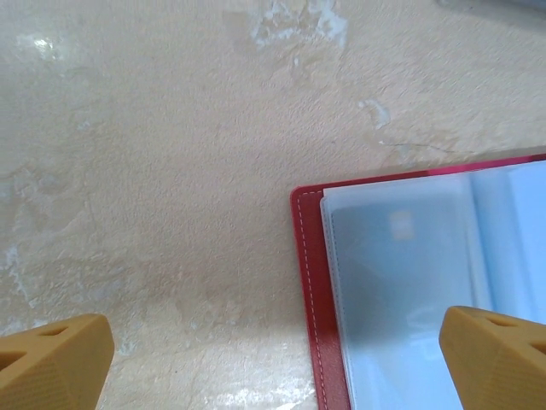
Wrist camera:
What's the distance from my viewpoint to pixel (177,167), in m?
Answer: 0.142 m
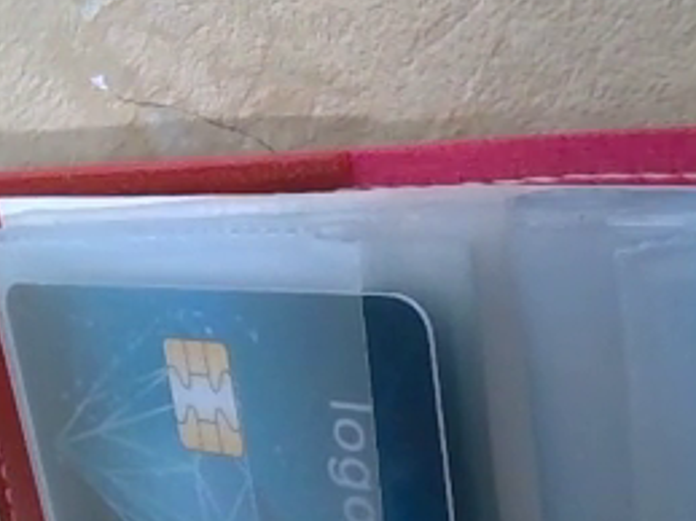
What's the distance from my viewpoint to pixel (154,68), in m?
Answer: 0.105 m
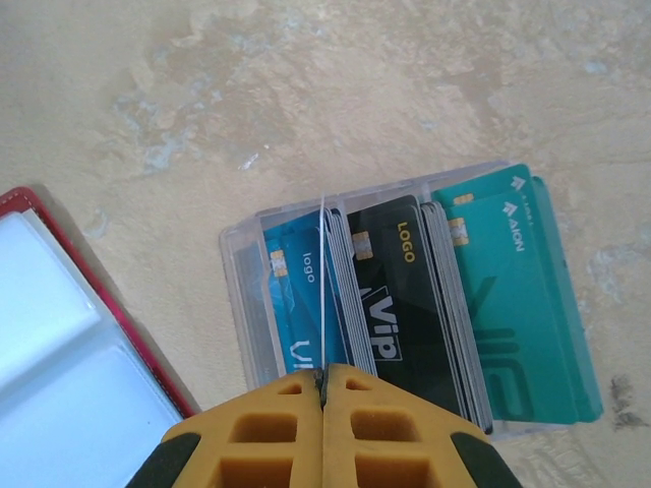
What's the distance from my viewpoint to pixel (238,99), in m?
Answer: 0.205 m
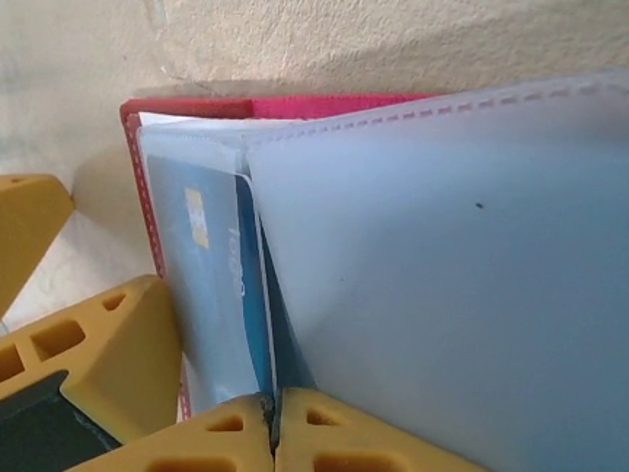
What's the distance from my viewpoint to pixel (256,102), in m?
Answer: 0.095 m
